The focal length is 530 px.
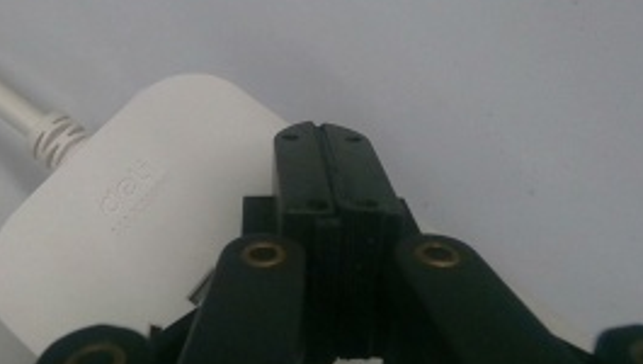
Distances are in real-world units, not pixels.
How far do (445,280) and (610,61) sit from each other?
149mm

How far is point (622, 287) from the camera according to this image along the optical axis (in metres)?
0.16

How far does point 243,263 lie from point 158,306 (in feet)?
0.12

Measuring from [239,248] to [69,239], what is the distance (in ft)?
0.15

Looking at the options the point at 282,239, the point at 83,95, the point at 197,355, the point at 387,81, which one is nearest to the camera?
the point at 197,355

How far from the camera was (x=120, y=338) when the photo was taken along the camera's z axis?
0.06m

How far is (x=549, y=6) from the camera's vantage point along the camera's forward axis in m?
0.19

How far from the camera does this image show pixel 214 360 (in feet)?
0.18

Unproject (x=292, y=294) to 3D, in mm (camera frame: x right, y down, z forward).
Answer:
(-4, 13, 65)

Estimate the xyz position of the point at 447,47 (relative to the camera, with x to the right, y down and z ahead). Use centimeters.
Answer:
(4.1, -4.4, 17.5)

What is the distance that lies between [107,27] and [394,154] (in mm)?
96

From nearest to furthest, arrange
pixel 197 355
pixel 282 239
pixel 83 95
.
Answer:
pixel 197 355, pixel 282 239, pixel 83 95

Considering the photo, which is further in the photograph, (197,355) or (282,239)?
(282,239)

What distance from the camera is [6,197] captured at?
0.429 ft

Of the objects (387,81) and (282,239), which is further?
(387,81)

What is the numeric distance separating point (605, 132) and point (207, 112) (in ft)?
0.42

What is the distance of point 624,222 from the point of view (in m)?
0.16

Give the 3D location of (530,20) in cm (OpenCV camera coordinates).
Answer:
(7.1, -5.5, 18.5)

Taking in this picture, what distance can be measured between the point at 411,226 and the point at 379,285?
11mm

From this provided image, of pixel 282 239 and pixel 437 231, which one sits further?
pixel 437 231

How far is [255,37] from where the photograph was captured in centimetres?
16.4

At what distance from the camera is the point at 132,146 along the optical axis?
0.358 feet

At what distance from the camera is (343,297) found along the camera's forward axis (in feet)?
0.26
